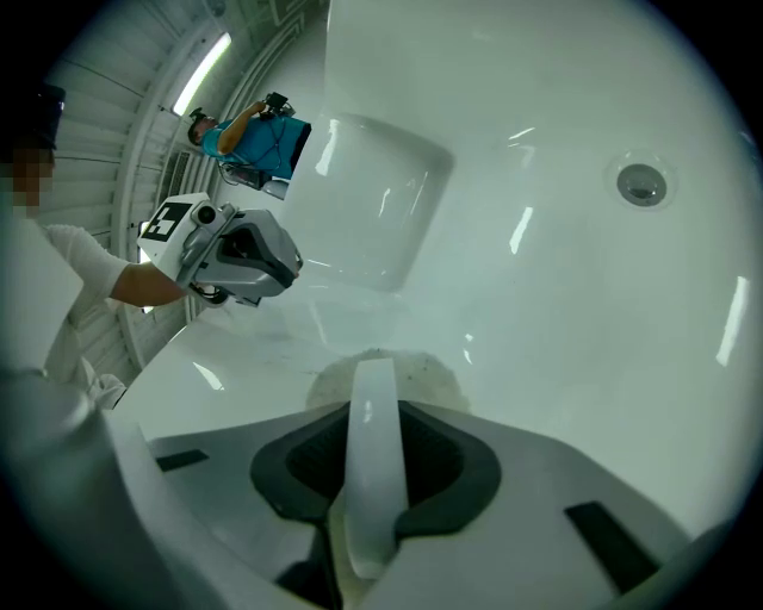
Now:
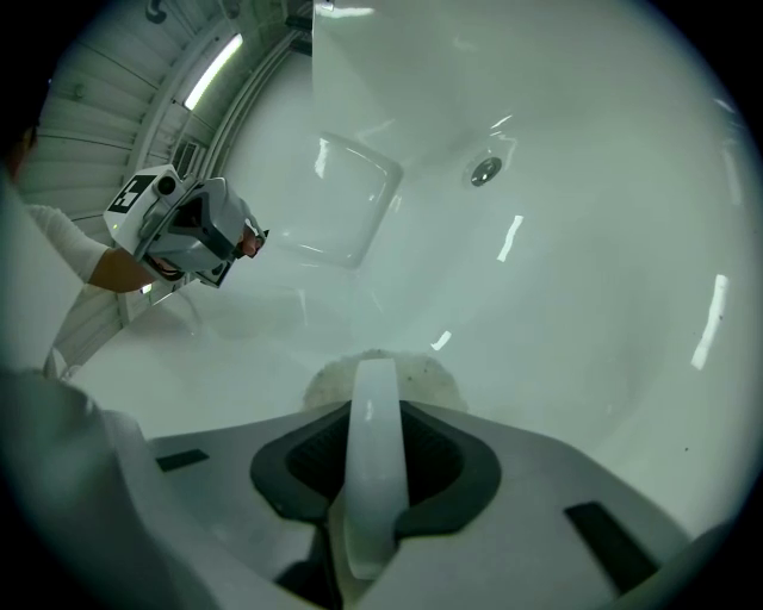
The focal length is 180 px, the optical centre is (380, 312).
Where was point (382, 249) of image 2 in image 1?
[442, 269]
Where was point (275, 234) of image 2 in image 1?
hidden
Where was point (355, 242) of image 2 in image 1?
[391, 255]
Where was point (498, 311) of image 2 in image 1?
out of view
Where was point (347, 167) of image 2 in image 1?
[373, 154]
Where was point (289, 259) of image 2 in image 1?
[301, 281]
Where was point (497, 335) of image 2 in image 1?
out of view
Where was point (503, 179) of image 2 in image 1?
out of view
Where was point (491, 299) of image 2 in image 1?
out of view
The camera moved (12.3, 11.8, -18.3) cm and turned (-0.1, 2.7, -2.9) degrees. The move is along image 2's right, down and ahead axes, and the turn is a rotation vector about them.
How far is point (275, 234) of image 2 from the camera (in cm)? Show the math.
Same point in image 1: hidden, so can't triangulate
Estimated depth ≈ 75.1 cm
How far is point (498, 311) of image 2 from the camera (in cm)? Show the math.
Same point in image 1: out of view, so can't triangulate
Estimated depth ≈ 19.3 cm
